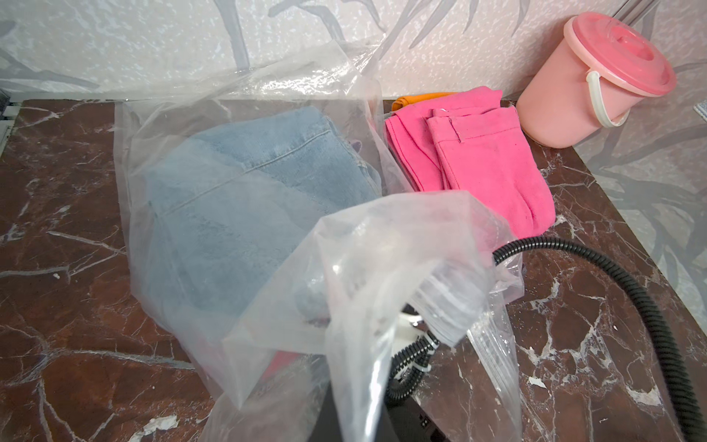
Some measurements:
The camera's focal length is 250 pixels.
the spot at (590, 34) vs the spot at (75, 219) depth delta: 12 cm.
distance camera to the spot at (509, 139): 43 cm.
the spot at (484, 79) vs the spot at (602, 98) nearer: The spot at (602, 98).
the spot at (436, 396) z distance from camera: 33 cm.
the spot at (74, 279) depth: 31 cm.
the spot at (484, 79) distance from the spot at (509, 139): 29 cm.
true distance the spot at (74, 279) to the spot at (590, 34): 89 cm.
